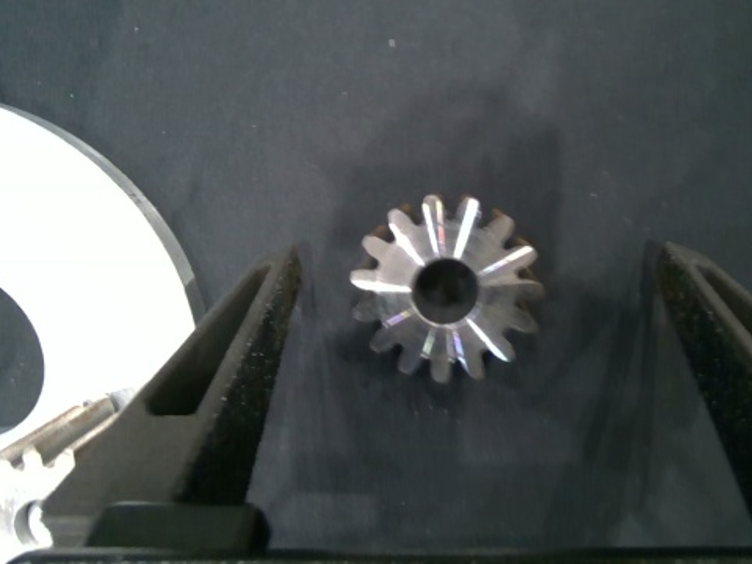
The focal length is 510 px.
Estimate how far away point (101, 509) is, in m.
0.06
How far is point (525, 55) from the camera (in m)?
0.12
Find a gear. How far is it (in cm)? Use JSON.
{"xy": [447, 289], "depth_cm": 12.2}
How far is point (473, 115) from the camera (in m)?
0.13
